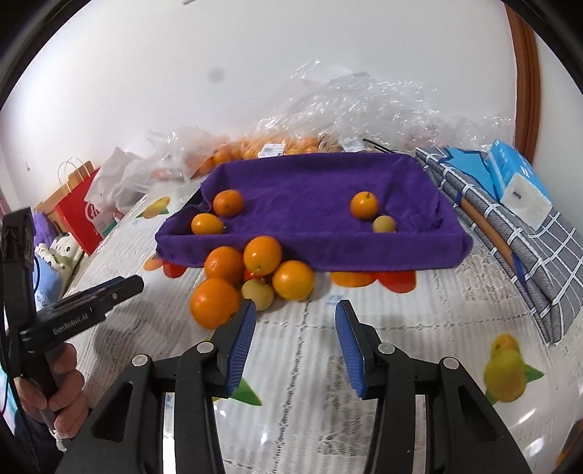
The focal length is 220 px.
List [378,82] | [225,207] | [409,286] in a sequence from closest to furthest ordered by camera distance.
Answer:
[409,286]
[225,207]
[378,82]

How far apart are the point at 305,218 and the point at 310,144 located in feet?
0.702

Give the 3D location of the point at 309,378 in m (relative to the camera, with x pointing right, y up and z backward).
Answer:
(0.009, -0.092, -0.140)

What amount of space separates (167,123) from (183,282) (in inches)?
21.23

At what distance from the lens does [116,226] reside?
1.184 feet

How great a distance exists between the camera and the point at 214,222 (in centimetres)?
25.3

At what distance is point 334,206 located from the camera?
27.9 cm

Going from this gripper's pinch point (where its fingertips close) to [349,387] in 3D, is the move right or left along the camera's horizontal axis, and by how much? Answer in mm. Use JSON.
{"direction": "right", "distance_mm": 35}

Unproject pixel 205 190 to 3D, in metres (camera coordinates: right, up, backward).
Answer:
(-0.136, 0.087, -0.312)

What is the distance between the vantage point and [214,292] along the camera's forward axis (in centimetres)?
16.4

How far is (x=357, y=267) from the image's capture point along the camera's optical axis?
0.655ft

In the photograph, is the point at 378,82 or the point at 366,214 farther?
the point at 378,82

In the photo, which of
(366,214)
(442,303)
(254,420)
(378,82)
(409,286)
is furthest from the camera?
(378,82)

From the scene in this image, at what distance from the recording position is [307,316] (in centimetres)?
18.0

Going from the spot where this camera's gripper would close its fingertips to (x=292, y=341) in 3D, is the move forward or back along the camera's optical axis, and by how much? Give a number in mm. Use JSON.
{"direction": "forward", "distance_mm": 36}

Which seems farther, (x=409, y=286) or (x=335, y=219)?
(x=335, y=219)

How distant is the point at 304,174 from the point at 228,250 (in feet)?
0.692

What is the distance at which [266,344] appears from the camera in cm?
16.5

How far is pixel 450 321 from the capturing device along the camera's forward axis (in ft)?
0.489

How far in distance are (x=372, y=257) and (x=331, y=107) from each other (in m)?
0.368

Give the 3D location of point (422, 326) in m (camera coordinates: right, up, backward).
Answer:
(0.102, -0.063, -0.153)

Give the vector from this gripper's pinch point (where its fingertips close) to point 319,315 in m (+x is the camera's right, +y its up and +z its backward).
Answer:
(0.018, -0.019, -0.049)

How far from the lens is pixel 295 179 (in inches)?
13.82

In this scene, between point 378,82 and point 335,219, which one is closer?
point 335,219

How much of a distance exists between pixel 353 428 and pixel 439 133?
499 millimetres

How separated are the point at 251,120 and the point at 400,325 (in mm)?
518

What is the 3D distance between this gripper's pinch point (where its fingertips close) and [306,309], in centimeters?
5.8
